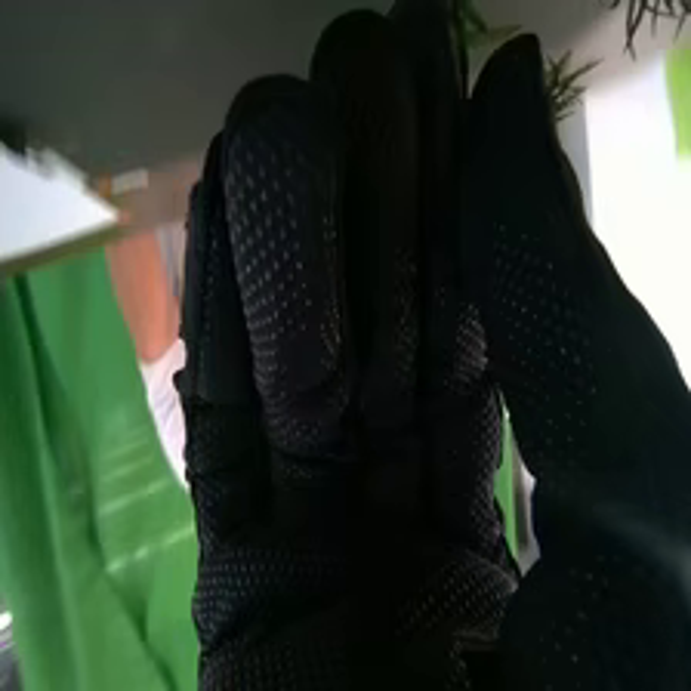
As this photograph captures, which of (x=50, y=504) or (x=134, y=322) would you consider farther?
(x=50, y=504)

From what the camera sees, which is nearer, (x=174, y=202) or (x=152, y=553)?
(x=174, y=202)

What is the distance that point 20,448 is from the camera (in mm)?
1116

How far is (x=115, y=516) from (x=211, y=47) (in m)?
1.36

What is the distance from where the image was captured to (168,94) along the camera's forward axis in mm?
187

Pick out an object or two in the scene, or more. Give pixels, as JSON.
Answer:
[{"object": "sprig", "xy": [566, 81]}]

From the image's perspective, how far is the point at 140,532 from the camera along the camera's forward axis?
1.24 meters

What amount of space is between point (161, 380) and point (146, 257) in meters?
0.16

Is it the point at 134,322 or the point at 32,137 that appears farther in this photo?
the point at 134,322

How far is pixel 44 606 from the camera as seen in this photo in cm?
115.3

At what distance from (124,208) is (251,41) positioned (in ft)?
0.63

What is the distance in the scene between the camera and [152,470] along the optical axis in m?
1.25

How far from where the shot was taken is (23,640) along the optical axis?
1.14 m

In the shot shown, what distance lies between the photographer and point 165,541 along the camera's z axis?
127.0 centimetres

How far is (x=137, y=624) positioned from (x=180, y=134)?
137.0 centimetres

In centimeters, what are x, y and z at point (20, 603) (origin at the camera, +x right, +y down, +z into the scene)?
(-107.0, 47.6, 112.9)

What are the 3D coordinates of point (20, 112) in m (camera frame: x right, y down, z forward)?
(-0.158, -0.062, 0.167)

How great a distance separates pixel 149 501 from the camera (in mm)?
1251
